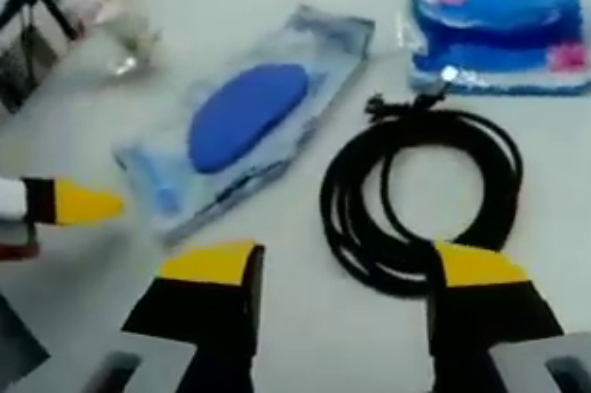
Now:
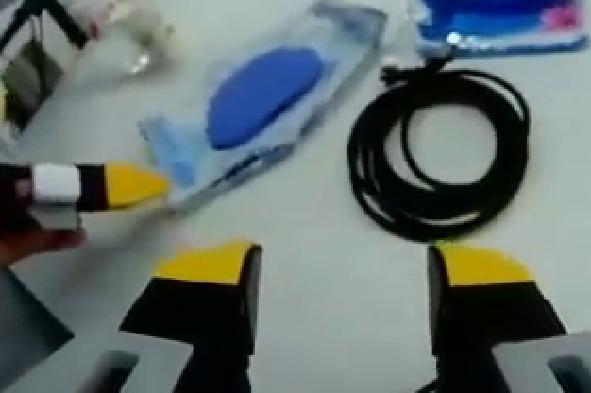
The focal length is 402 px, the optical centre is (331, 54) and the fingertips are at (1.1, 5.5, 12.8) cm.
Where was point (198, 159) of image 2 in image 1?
[181, 182]
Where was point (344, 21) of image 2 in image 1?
[332, 33]
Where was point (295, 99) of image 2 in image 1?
[284, 115]
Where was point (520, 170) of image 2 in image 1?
[508, 224]
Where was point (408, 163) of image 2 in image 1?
[386, 210]
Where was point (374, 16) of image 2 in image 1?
[363, 25]
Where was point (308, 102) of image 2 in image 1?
[297, 119]
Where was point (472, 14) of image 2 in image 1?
[472, 46]
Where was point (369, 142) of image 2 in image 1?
[346, 183]
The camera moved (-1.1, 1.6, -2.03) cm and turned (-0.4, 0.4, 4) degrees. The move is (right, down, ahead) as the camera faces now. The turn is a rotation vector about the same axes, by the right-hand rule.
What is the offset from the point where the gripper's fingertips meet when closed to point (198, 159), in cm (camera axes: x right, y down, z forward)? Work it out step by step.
In image 1: (181, 182)
Lens distortion: too large to triangulate
Depth by eye ≈ 28.6 cm
Right of the camera ≈ -10.1 cm
Down from the camera ≈ 8.0 cm
Offset = (right, down, depth) - fingertips = (-10.1, 8.0, 28.6) - (1.1, 5.5, 12.8) = (-11.2, 2.5, 15.8) cm
Between the fingers? no
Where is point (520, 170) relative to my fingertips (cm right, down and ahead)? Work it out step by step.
In image 1: (508, 224)
Lens distortion: too large to triangulate
Depth by eye ≈ 19.1 cm
Right of the camera ≈ 10.0 cm
Down from the camera ≈ 6.2 cm
Offset = (right, down, depth) - fingertips = (10.0, 6.2, 19.1) - (1.1, 5.5, 12.8) = (8.9, 0.7, 6.3) cm
Between the fingers? no
